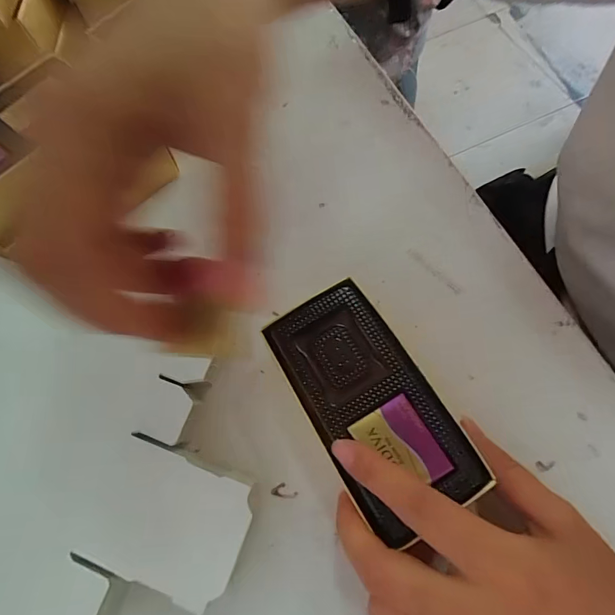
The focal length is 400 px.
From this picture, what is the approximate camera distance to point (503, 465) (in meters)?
0.177

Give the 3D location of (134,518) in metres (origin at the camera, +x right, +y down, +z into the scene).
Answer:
(-0.079, 0.097, 0.182)

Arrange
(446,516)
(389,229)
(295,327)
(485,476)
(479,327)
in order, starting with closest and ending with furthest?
(446,516) < (485,476) < (295,327) < (479,327) < (389,229)

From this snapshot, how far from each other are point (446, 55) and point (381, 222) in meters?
1.357

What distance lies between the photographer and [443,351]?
0.222 meters

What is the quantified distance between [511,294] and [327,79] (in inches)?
8.10

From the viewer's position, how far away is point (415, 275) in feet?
0.778

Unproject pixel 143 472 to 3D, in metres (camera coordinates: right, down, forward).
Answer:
(-0.078, 0.079, 0.189)

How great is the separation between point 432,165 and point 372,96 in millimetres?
75

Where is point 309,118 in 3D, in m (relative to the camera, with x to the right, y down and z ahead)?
(0.001, -0.135, 0.283)

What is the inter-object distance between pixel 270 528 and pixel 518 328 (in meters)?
0.170

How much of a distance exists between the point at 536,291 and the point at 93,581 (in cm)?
26.5

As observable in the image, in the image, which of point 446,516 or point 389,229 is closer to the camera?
point 446,516

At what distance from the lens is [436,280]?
0.234 meters

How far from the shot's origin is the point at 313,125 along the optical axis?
280 mm

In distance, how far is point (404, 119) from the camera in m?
0.282

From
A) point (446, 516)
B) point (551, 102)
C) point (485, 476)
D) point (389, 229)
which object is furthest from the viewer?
point (551, 102)

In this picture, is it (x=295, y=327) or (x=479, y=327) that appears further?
(x=479, y=327)

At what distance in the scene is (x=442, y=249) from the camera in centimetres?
24.2

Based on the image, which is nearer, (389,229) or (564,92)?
(389,229)

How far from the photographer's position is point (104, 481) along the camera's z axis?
0.188m

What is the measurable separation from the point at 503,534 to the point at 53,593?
18.8cm

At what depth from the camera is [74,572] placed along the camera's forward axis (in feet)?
0.571
